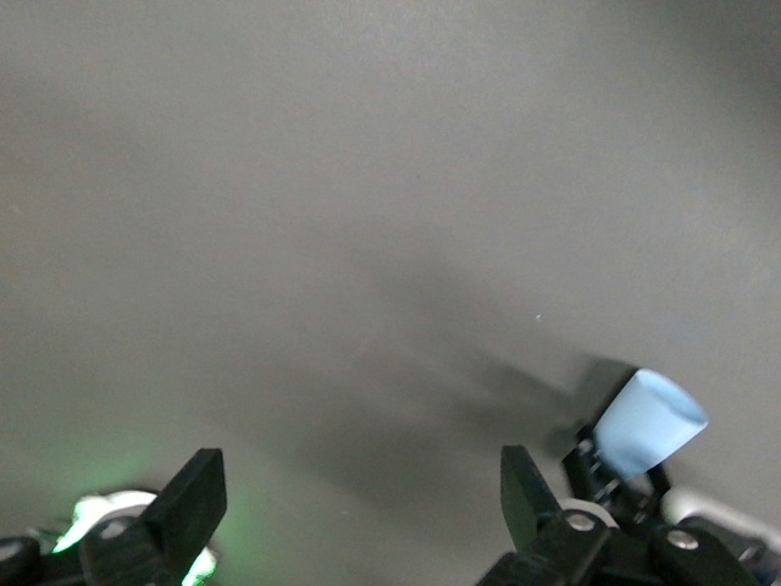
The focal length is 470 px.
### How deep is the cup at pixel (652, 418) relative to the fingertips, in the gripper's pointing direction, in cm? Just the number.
26.9

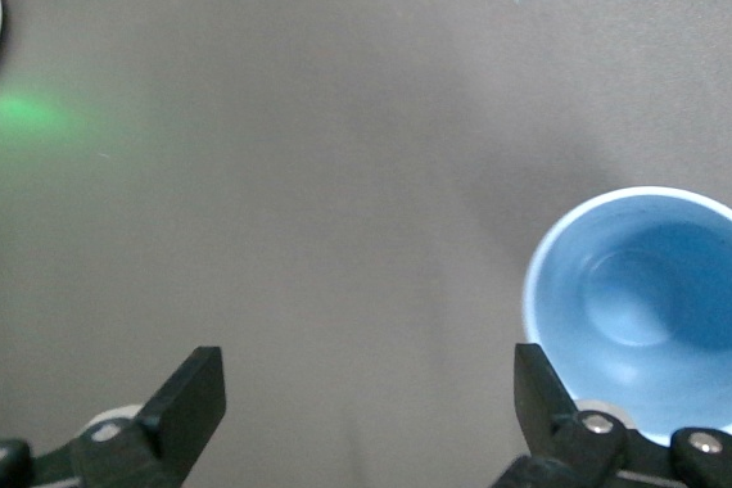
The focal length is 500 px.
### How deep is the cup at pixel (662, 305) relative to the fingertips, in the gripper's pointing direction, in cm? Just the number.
7.7

